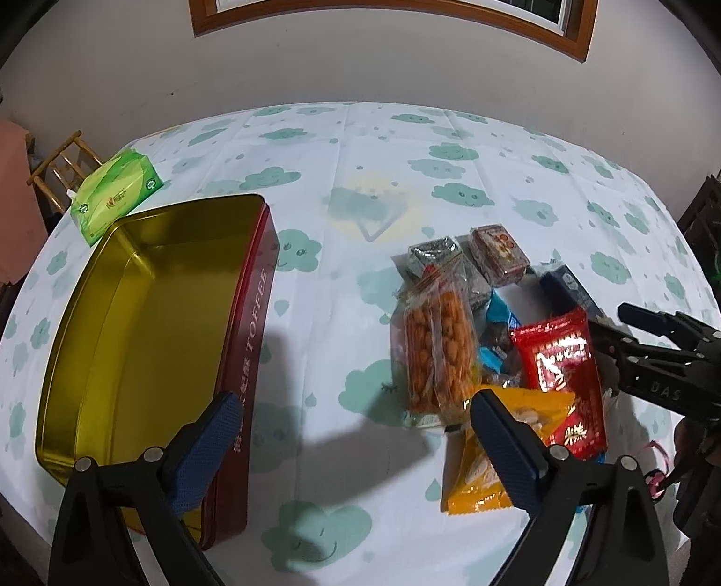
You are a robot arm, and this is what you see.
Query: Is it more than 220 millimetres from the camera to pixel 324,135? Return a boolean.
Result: true
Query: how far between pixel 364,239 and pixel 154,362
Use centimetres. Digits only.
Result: 19.9
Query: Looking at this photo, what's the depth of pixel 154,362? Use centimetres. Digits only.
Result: 17.6
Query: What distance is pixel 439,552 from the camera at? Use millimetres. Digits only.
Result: 111
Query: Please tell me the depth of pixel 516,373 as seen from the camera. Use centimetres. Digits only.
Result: 15.3
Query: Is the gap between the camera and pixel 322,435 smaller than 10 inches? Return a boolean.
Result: true
